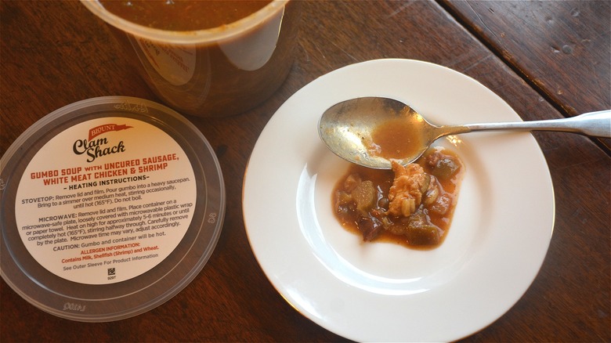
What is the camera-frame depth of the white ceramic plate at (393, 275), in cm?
27.5
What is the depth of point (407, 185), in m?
0.282
